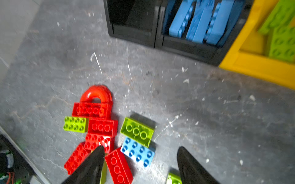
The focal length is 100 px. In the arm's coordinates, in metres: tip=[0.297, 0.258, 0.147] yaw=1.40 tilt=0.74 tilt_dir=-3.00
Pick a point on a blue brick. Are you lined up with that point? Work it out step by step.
Blue brick: pixel (138, 151)
Going straight down, the gripper lands at: (156, 132)
Error right in the picture ≈ -0.035 m
Error up in the picture ≈ -0.032 m
Picture right, in the arm's axes = (cos(yaw), sin(yaw)) = (cos(1.40), sin(1.40)) = (0.170, 0.985)
Picture up, in the arm's axes = (-sin(yaw), cos(yaw)) = (-0.985, 0.170)
Move = error right × picture right + error up × picture up = -0.035 × (0.170, 0.985) + (-0.032) × (-0.985, 0.170) = (0.026, -0.040) m
Target = tip + move = (0.297, 0.258) + (0.026, -0.040) = (0.323, 0.218) m
Length of the move = √(0.026² + (-0.040)²) = 0.048 m
Lined up (within 0.02 m)? 0.048 ≥ 0.02, so no
